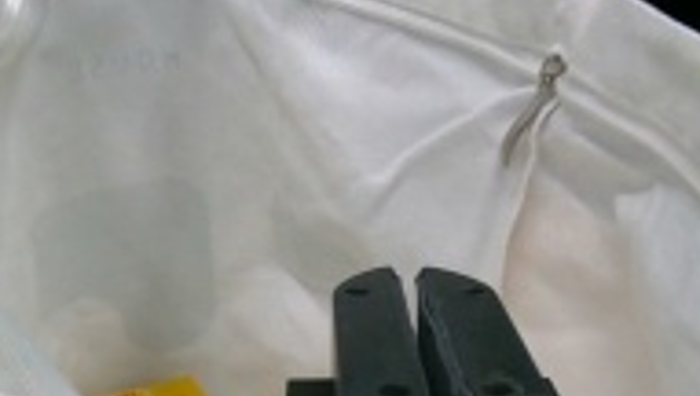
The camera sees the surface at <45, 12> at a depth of 31.8 centimeters.
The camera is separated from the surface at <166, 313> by 37.8 centimeters.
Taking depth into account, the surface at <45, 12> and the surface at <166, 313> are 14.5 centimeters apart.
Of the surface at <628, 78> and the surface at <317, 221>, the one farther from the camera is the surface at <317, 221>.
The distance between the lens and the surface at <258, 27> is 33.1 centimeters.
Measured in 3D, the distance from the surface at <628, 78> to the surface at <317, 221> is 14.7 centimeters.
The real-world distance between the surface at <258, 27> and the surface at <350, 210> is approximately 8.4 centimeters.
